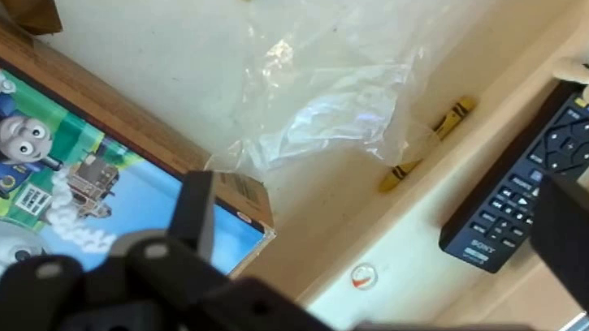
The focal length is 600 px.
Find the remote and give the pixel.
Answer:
(536, 166)

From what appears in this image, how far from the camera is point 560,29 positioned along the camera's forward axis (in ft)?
1.240

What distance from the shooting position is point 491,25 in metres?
0.394

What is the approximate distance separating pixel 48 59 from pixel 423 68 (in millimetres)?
235

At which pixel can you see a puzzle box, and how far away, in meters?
(93,161), 0.311 meters

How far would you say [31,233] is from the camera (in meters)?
0.325

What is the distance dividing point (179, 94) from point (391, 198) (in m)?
0.154

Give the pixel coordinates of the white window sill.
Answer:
[417,259]

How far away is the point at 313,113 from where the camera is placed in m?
0.312

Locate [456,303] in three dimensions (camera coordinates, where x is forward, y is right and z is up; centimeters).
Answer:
(40.8, 10.6, -9.1)

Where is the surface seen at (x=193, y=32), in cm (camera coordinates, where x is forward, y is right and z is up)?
(35.2, -6.1, 8.1)

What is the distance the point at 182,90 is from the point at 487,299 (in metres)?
0.236

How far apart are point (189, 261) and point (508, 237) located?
0.957 ft

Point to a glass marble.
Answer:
[364,276]

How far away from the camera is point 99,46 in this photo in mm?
344

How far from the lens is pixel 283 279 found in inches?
18.16

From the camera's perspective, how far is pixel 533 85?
343 mm

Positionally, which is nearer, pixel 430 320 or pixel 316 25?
pixel 316 25

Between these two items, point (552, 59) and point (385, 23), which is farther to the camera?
point (385, 23)

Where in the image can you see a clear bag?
(337, 40)

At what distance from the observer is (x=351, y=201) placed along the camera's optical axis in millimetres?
439
